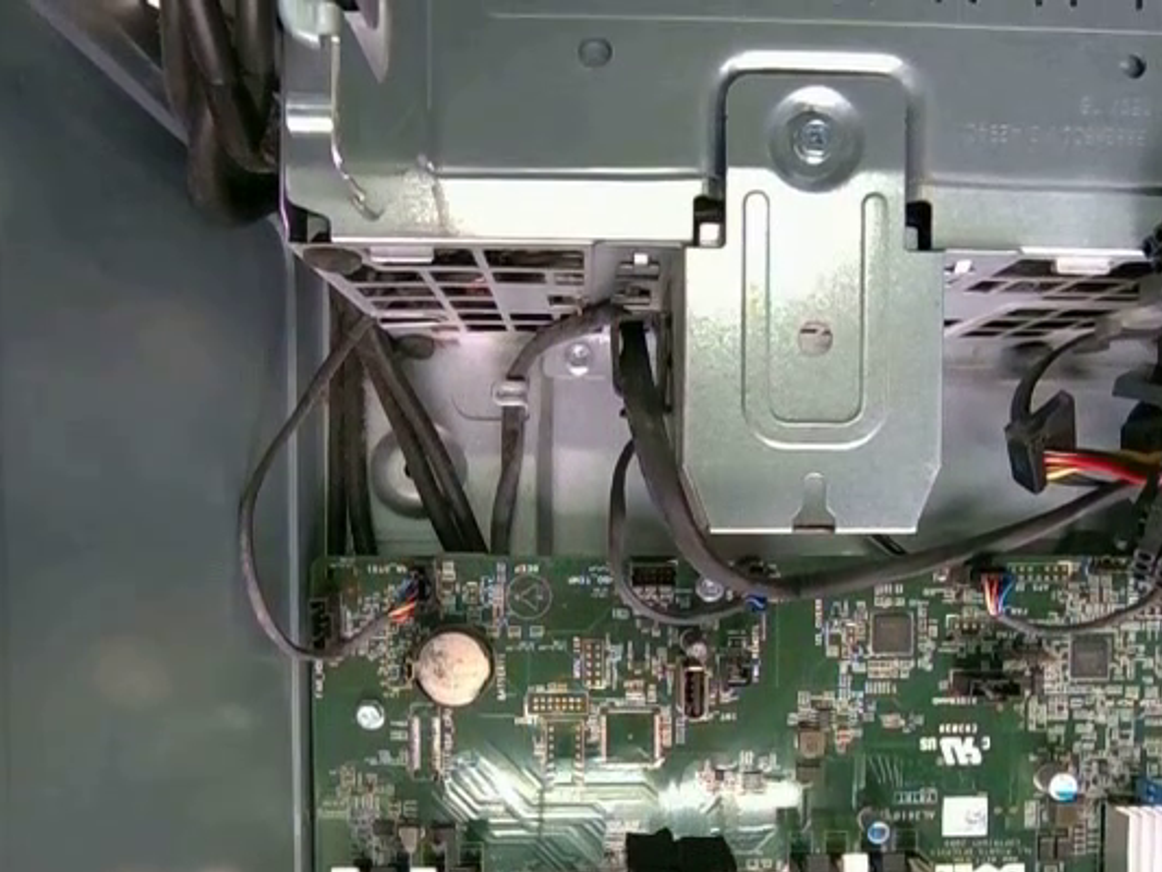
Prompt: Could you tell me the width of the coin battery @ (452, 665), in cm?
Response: Somewhere near 2.1 centimetres.

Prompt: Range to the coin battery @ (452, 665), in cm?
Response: Close to 23.4 centimetres.

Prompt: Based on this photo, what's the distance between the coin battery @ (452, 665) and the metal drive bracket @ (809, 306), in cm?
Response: ~13.6 centimetres

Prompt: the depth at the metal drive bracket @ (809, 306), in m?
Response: Somewhere near 0.158 metres.

